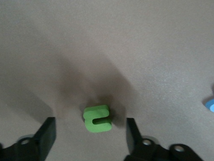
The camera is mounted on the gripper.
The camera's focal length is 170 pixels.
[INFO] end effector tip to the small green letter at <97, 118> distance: 1.6 centimeters
